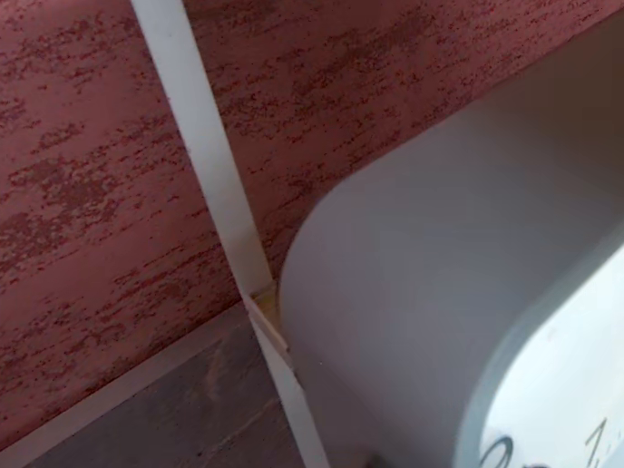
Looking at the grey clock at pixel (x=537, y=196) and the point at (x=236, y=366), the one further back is the point at (x=236, y=366).
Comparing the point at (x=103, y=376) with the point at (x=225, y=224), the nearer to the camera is the point at (x=225, y=224).
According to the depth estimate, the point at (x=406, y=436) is 8.2 cm from the camera.
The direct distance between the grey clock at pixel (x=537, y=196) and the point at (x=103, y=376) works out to 41.4 cm.
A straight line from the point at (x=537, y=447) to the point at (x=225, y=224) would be 12.2 cm long.
